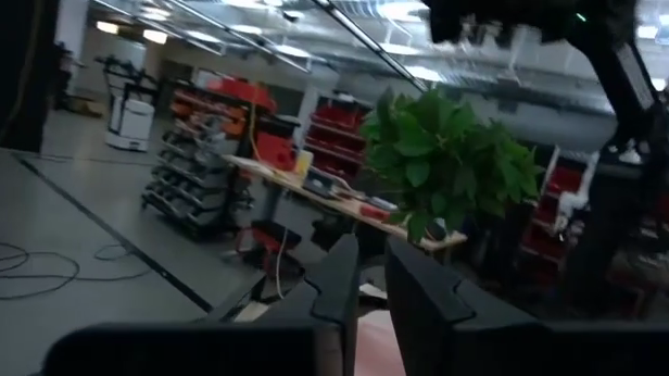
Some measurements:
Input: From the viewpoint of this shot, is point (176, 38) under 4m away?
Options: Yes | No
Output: No
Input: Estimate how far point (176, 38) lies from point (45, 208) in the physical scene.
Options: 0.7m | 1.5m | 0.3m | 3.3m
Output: 3.3m
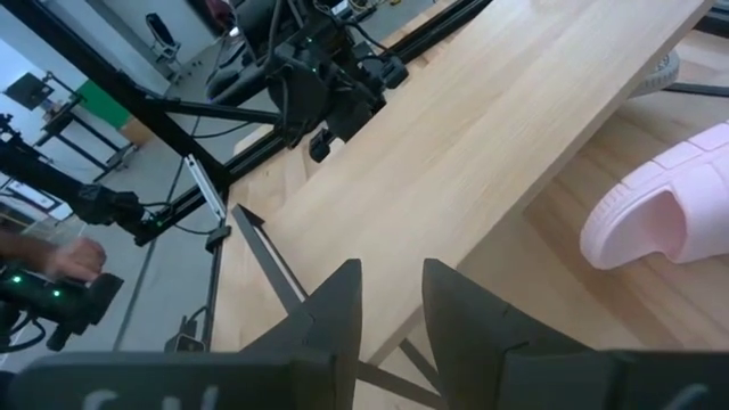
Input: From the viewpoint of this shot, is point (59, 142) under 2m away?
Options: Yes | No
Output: No
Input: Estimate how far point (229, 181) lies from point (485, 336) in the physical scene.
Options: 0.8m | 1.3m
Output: 0.8m
